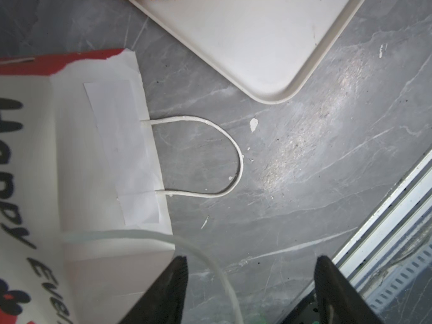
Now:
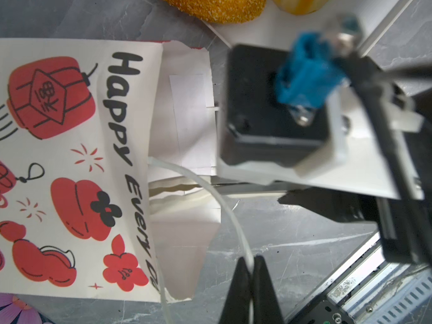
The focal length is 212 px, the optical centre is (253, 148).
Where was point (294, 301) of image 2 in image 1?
[281, 306]
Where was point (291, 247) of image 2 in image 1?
[272, 256]
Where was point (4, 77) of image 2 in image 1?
out of view
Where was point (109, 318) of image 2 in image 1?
out of view
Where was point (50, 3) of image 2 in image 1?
out of view
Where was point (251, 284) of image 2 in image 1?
on the gripper
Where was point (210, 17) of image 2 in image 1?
out of view
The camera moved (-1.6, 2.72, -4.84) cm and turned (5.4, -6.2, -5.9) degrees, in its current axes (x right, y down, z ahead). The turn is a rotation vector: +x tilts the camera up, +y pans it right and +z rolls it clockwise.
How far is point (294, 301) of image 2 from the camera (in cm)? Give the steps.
Same point in image 1: (281, 306)
Lens distortion: small, but non-square pixels can throw off triangulation
Depth by eye ≈ 33.4 cm
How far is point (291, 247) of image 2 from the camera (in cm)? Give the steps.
Same point in image 1: (272, 256)
Lens distortion: small, but non-square pixels can throw off triangulation
Depth by eye ≈ 31.3 cm
